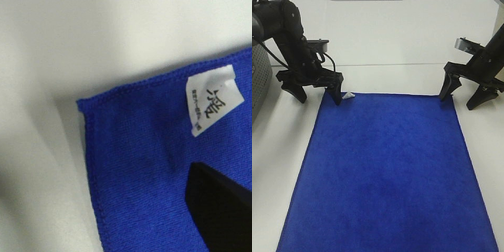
<question>In this picture, the single white tag at <211, 100> is left of the gripper or right? Return JSON.</question>
<answer>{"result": "right"}</answer>
<question>Based on the wrist camera, what up or down move of the end effector aligns it with the single white tag at <211, 100> in centimetres? Return JSON. Use signs: + is up.</question>
<answer>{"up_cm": 3.5}</answer>
